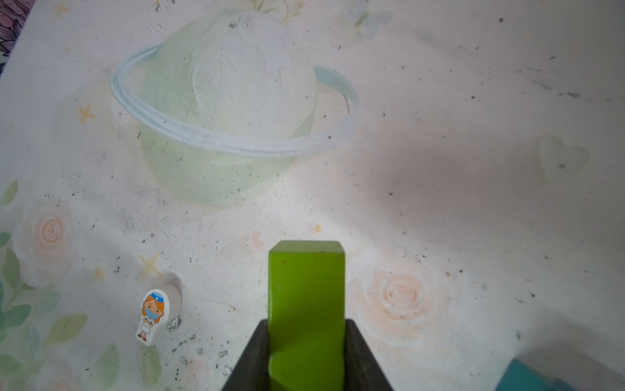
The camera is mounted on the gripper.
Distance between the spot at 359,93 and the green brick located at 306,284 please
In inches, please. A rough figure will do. 7
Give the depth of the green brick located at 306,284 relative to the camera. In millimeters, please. 82
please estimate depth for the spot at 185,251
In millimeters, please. 220
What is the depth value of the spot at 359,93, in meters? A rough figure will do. 0.20
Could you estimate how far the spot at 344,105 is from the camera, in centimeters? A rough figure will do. 20
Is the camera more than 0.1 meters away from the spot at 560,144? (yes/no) Yes
